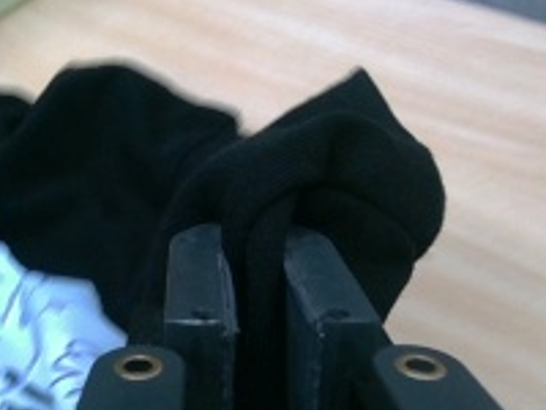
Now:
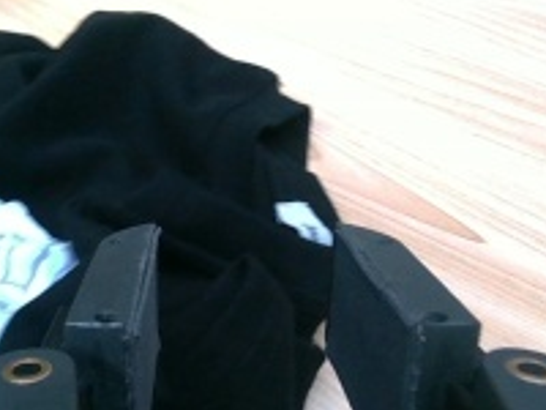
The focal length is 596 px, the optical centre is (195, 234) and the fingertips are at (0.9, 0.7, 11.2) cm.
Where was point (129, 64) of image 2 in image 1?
[98, 113]
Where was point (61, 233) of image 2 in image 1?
[38, 269]
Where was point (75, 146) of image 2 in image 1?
[50, 190]
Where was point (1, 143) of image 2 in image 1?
out of view
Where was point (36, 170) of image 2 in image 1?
[17, 215]
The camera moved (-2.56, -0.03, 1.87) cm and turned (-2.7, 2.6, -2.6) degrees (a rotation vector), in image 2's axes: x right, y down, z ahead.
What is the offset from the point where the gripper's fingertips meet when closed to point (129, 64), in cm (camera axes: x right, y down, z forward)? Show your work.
Match in image 1: (98, 113)
Lens distortion: small
Corrected for the turn = (98, 113) rotated by (2.7, -2.6, 2.6) degrees = (75, 77)
Disparity in x = 75 − 129 = -54 px
Pixels from centre = 75 − 195 = -120 px
Depth = (focal length × move right − pixels from centre × move ahead) / disparity = (596 × (-2.56) − (-120) × 1.87) / (-54) = (-1525.76 − (-224.4)) / (-54) = -1301.36 / (-54) = 24.1 cm
Right of the camera = (x − centre x) × depth / focal length = (129 − 195) × 24.1 / 596 = -2.7 cm
Down from the camera = (y − centre y) × depth / focal length = (64 − 234) × 24.1 / 596 = -6.9 cm
From the fingertips = (right, down, depth) − fingertips = (-2.7, -6.9, 24.1) − (0.9, 0.7, 11.2) = (-3.6, -7.6, 12.9) cm
Between the fingers? no
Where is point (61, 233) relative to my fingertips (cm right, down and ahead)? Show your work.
Match in image 1: (38, 269)
Lens distortion: small
Corrected for the turn = (38, 269) rotated by (2.7, -2.6, 2.6) degrees = (8, 233)
Disparity in x = 8 − 61 = -53 px
Pixels from centre = 8 − 195 = -187 px
Depth = (focal length × move right − pixels from centre × move ahead) / disparity = (596 × (-2.56) − (-187) × 1.87) / (-53) = (-1525.76 − (-349.69)) / (-53) = -1176.07 / (-53) = 22.2 cm
Right of the camera = (x − centre x) × depth / focal length = (61 − 195) × 22.2 / 596 = -5.0 cm
Down from the camera = (y − centre y) × depth / focal length = (233 − 234) × 22.2 / 596 = 0.0 cm
From the fingertips = (right, down, depth) − fingertips = (-5.0, 0.0, 22.2) − (0.9, 0.7, 11.2) = (-5.9, -0.7, 11.0) cm
Between the fingers? no
